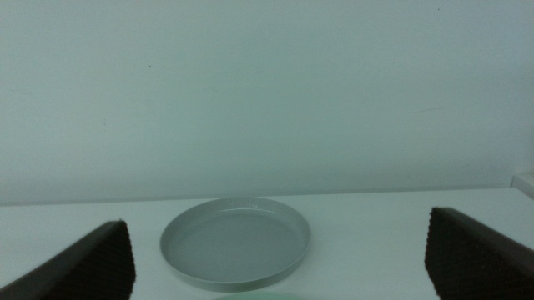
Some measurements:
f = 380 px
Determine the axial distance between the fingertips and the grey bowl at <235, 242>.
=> 0.328 m
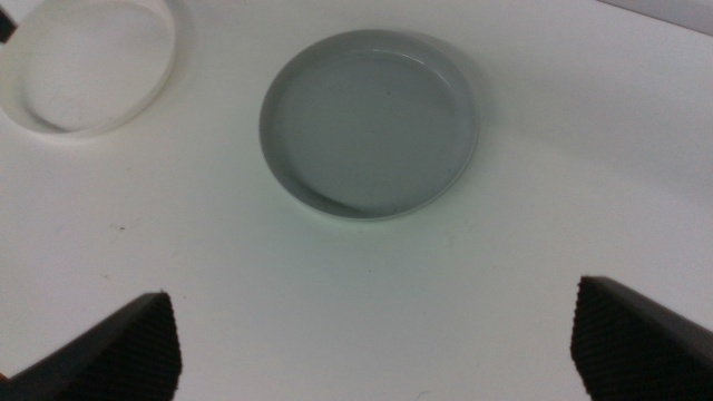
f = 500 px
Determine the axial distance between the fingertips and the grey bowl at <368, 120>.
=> 0.346 m
